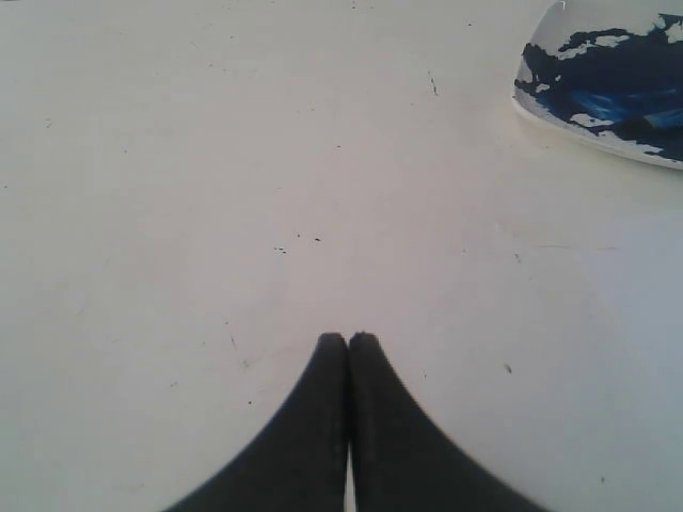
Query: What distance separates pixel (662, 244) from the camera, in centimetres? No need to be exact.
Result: 31
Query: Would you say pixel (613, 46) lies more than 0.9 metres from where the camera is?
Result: No.
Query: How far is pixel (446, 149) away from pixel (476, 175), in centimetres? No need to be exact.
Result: 3
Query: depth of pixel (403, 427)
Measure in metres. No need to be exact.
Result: 0.08
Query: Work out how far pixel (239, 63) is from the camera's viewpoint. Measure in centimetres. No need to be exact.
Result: 48
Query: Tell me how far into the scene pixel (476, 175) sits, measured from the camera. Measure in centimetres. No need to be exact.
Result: 36
